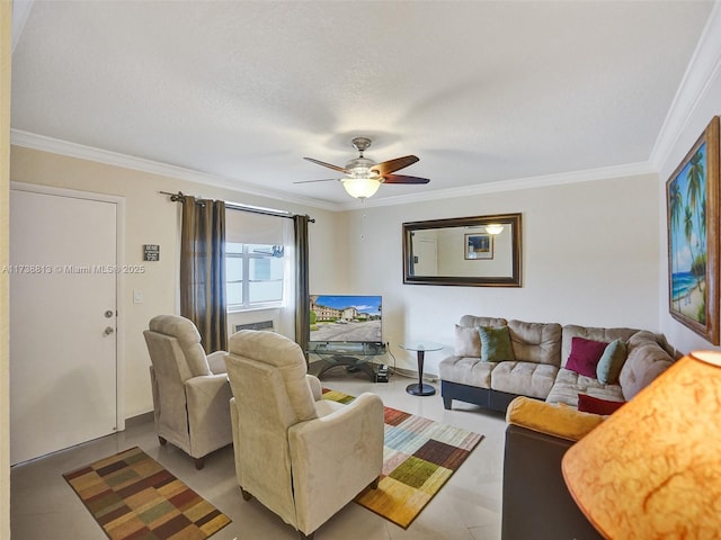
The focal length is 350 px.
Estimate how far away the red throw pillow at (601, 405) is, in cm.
181.1
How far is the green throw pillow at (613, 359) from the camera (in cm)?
308.2
